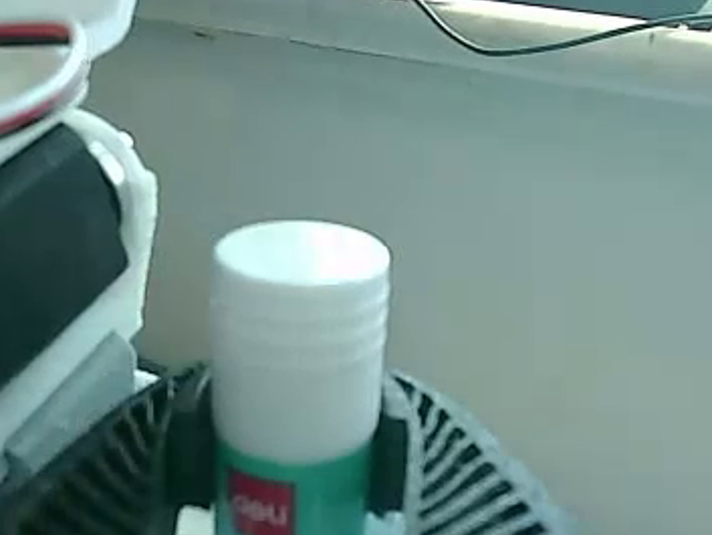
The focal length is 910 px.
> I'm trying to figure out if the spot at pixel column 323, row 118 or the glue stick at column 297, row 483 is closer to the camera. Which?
the glue stick at column 297, row 483
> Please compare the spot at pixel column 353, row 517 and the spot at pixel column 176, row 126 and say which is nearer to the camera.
the spot at pixel column 353, row 517
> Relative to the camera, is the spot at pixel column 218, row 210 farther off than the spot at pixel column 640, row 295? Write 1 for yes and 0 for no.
1
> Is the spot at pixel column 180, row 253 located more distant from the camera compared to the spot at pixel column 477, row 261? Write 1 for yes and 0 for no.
1
